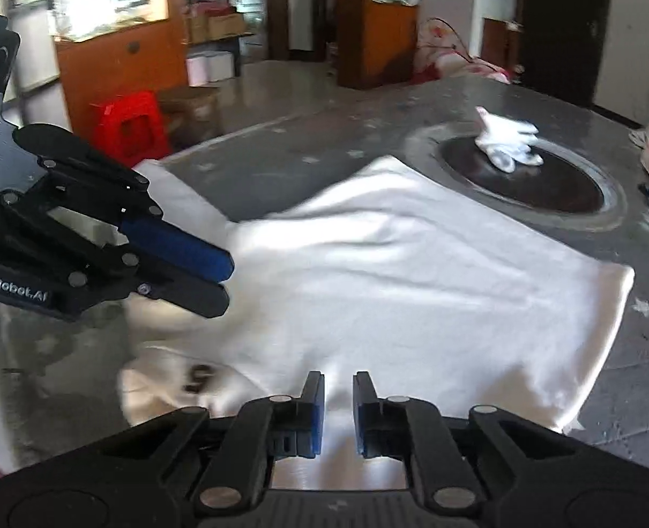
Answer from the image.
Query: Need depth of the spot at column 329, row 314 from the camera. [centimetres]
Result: Looks like 25.9 cm.
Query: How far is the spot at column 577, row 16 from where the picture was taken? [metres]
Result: Approximately 2.947 m.
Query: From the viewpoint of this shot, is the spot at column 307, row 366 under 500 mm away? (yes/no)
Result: Yes
